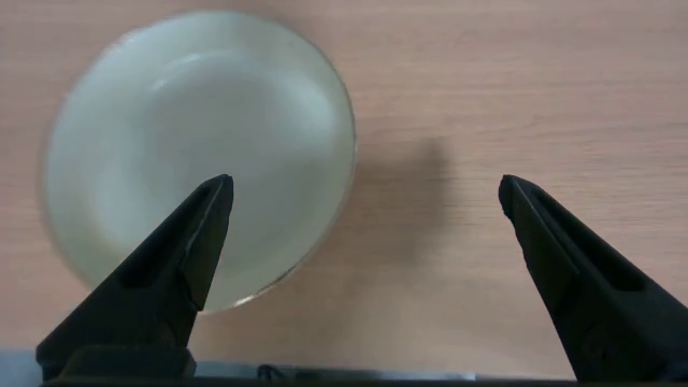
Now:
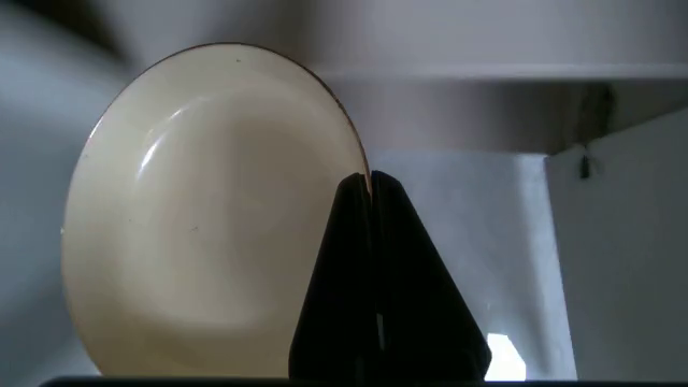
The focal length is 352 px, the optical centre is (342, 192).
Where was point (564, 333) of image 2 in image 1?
out of view
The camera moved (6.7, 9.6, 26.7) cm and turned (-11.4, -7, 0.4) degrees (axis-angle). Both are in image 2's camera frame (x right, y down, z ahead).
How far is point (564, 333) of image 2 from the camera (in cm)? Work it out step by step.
In image 1: out of view, so can't triangulate
Estimated depth ≈ 57.5 cm
